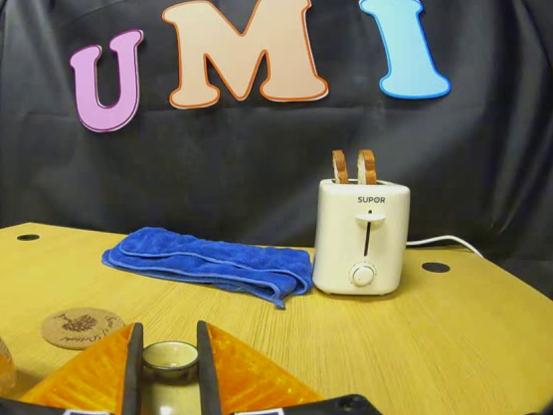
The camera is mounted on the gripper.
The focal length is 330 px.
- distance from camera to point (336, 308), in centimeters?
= 40.0
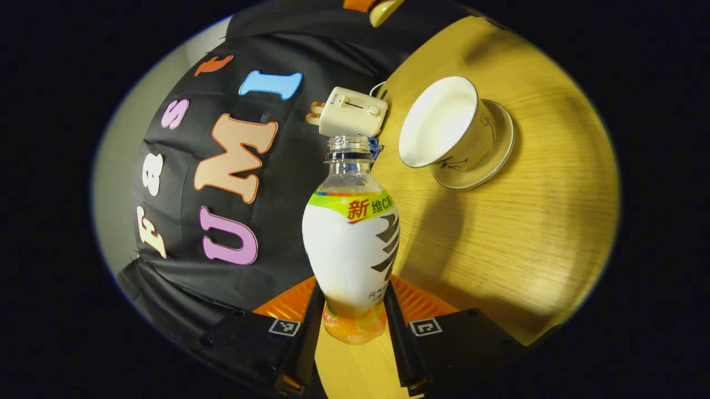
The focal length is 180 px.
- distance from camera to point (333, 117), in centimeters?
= 37.7
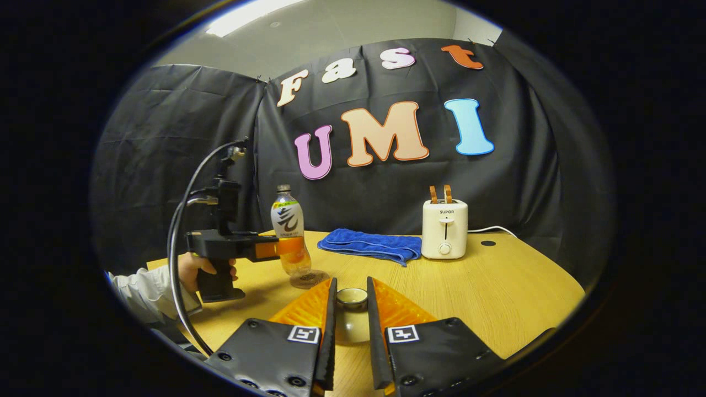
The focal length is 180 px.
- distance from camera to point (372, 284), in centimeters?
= 13.2
